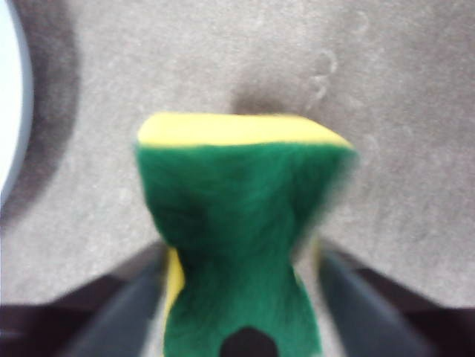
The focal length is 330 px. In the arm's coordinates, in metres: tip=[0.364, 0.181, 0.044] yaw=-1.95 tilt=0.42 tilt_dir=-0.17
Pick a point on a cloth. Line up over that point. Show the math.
Cloth: at (237, 238)
Spot straight below the gripper: (243, 242)
Gap right in the picture ≈ -0.001 m
Gap up in the picture ≈ 0.003 m
Picture right, in the arm's axes = (cos(yaw), sin(yaw)) = (cos(-1.95), sin(-1.95)) = (-0.370, -0.929)
Picture up, in the arm's axes = (-sin(yaw), cos(yaw)) = (0.929, -0.370)
Move = gap right · picture right + gap up · picture up = -0.001 · (-0.370, -0.929) + 0.003 · (0.929, -0.370) = (0.003, 0.000) m
Target = tip + move = (0.364, 0.181) + (0.003, 0.000) = (0.367, 0.181) m
Length of the move = √(0.003² + 0.000²) = 0.003 m
Lined up already (within 0.02 m)? 0.003 < 0.02, so yes
